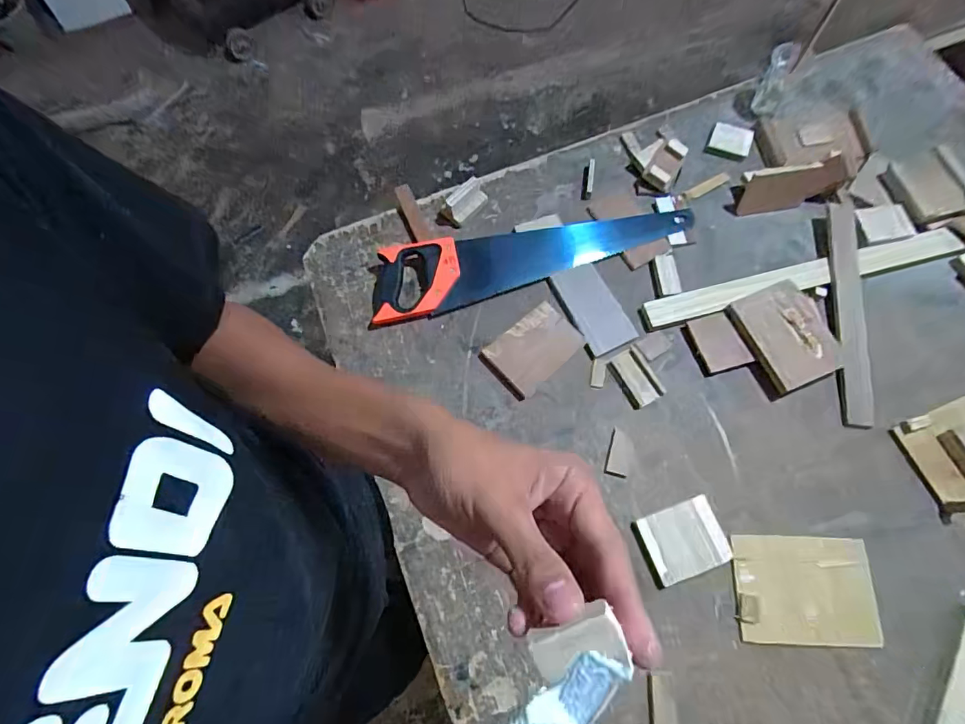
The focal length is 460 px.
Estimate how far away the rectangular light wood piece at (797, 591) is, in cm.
58.4
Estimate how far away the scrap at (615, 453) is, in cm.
64.2
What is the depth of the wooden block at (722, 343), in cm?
67.4
